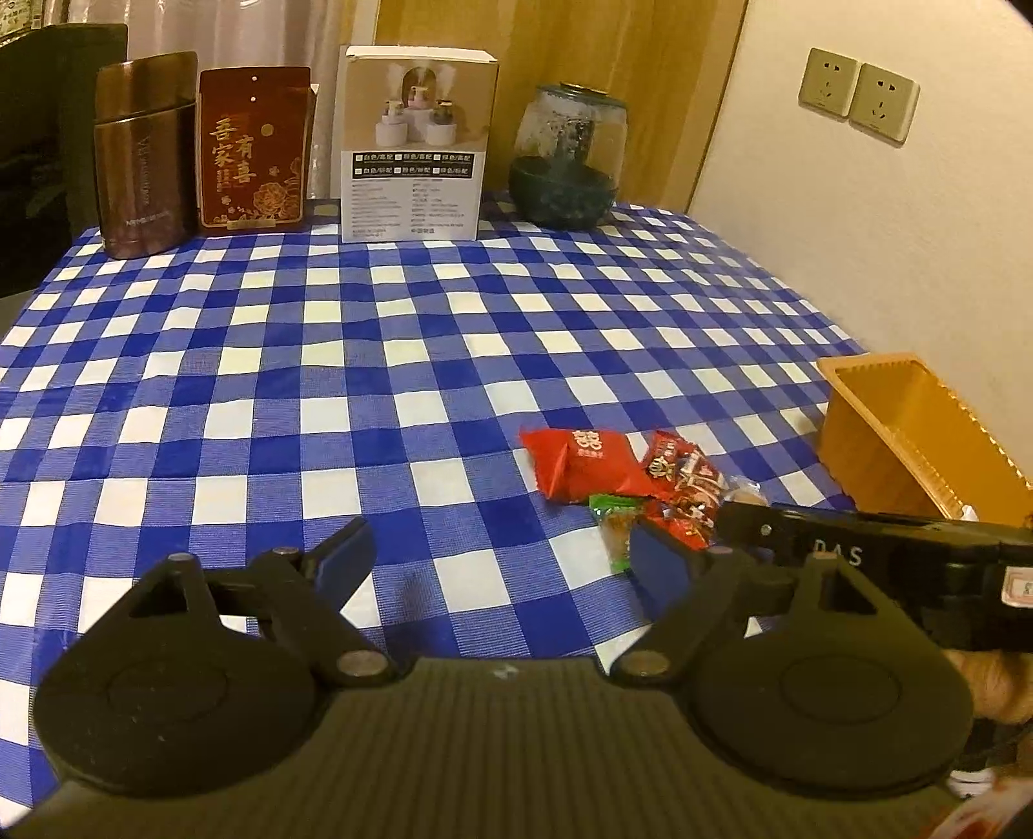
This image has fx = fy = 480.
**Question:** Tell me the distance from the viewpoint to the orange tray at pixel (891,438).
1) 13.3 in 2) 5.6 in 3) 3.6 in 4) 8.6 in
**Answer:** 4

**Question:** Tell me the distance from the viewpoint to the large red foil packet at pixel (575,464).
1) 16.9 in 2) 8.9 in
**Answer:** 2

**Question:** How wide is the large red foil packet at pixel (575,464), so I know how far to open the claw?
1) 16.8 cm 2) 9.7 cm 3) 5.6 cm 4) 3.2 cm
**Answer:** 4

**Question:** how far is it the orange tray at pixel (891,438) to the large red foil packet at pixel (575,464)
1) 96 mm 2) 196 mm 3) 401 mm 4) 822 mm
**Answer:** 2

